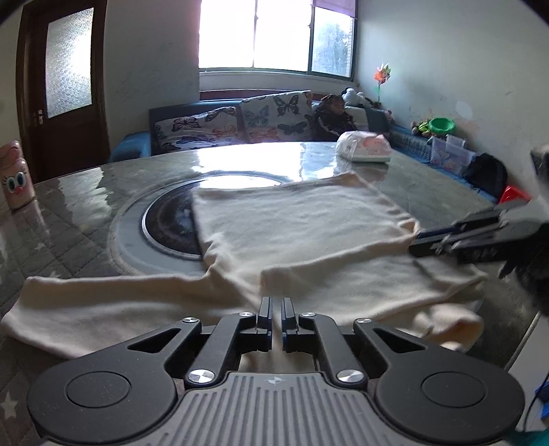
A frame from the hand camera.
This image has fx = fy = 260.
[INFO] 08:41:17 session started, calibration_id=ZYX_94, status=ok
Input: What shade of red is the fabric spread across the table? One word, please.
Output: Cream
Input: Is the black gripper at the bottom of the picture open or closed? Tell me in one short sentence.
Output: It looks nearly closed, with only a narrow gap between its two tips.
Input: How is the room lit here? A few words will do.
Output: Bright daylight from a window
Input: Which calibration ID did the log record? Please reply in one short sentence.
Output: The log recorded calibration ID ZYX_94.
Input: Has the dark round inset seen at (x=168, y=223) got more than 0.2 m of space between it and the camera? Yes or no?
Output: Yes.
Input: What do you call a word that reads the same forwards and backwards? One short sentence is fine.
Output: A word like that is called a palindrome.
